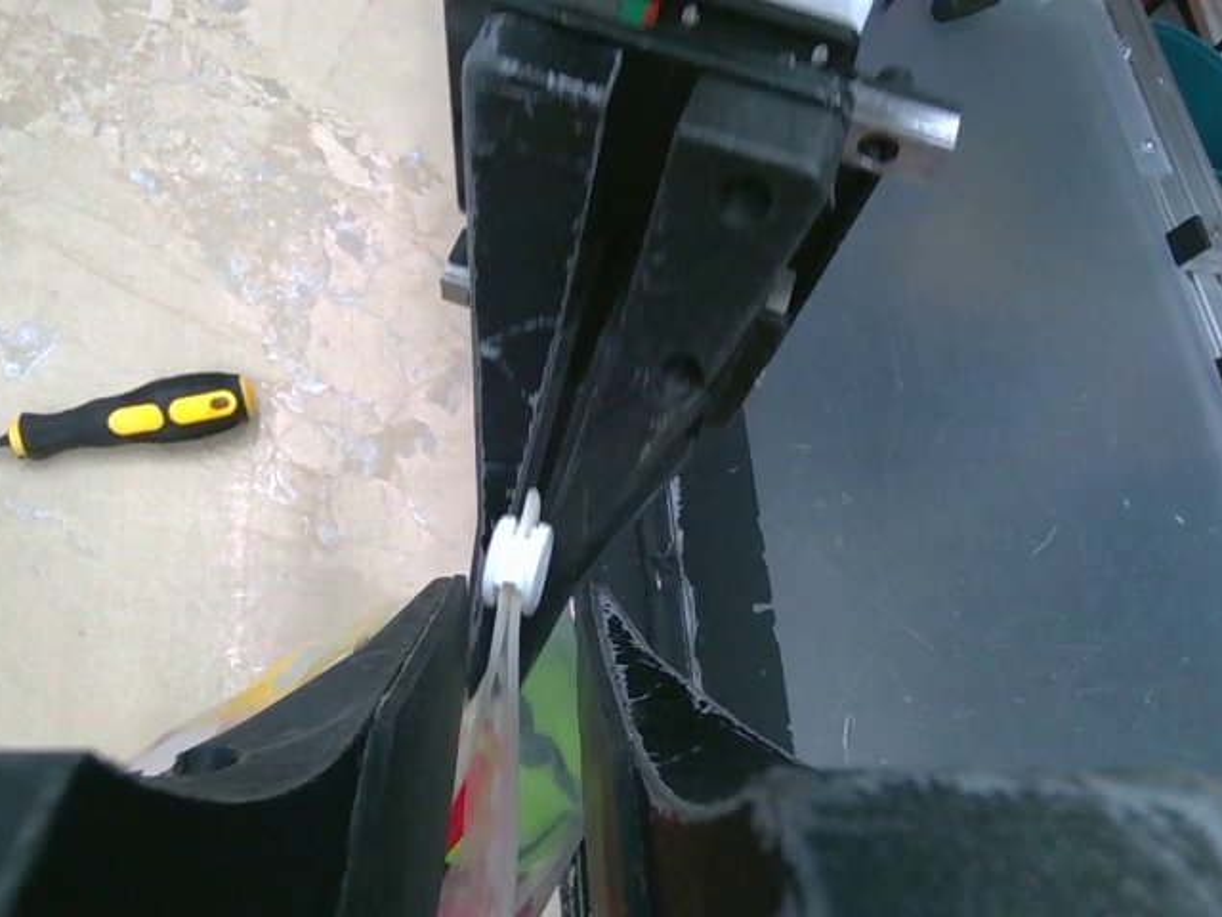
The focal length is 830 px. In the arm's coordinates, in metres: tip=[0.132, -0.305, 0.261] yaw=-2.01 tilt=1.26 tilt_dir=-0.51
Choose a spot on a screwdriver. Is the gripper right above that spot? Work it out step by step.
Screwdriver: at (134, 409)
Going straight down, the gripper lands at: (521, 599)
Error right in the picture ~ -0.140 m
Error up in the picture ~ 0.132 m
Picture right, in the arm's axes = (cos(yaw), sin(yaw)) = (cos(-2.01), sin(-2.01)) = (-0.425, -0.905)
Picture up, in the arm's axes = (-sin(yaw), cos(yaw)) = (0.905, -0.425)
Move = error right * picture right + error up * picture up = -0.140 * (-0.425, -0.905) + 0.132 * (0.905, -0.425) = (0.179, 0.071) m
Goal = tip + move = (0.132, -0.305) + (0.179, 0.071) = (0.311, -0.234) m
Distance to move = sqrt(0.179**2 + 0.071**2) = 0.193 m
Lined up (within 0.02 m)? 0.193 >= 0.02, so no
